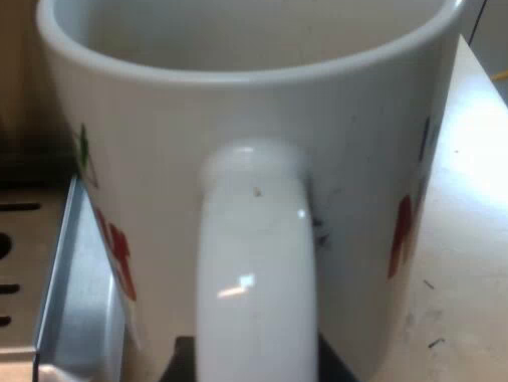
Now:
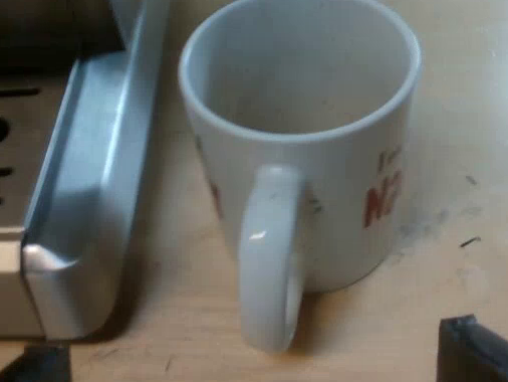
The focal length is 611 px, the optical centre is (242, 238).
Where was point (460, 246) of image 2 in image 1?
[428, 347]
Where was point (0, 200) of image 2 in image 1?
[9, 319]
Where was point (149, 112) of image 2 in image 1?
hidden
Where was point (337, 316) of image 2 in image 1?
out of view
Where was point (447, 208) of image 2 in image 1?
[412, 311]
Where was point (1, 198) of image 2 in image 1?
[10, 317]
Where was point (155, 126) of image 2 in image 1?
hidden
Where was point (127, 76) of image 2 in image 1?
hidden
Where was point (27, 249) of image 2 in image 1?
[40, 369]
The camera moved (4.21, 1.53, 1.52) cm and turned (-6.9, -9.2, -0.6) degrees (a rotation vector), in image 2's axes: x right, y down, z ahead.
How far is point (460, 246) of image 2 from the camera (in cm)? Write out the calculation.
In image 1: (428, 347)
Lens distortion: small
With the camera's turn undone = (428, 347) rotated by (6.9, 9.2, 0.6) degrees = (537, 279)
Disparity in x = 537 - 460 = 77 px
Pixels from centre = 537 - 242 = 295 px
Depth = (focal length · move right - pixels from centre · move ahead) / disparity = (611 · 4.21 - 295 · 1.52) / 77 = (2572.31 - 448.4) / 77 = 2123.91 / 77 = 27.6 cm
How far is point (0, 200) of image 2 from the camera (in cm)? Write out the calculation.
In image 1: (9, 319)
Lens distortion: small
With the camera's turn undone = (9, 319) rotated by (6.9, 9.2, 0.6) degrees = (117, 241)
Disparity in x = 117 - 0 = 117 px
Pixels from centre = 117 - 242 = -125 px
Depth = (focal length · move right - pixels from centre · move ahead) / disparity = (611 · 4.21 - (-125) · 1.52) / 117 = (2572.31 - (-190)) / 117 = 2762.31 / 117 = 23.6 cm
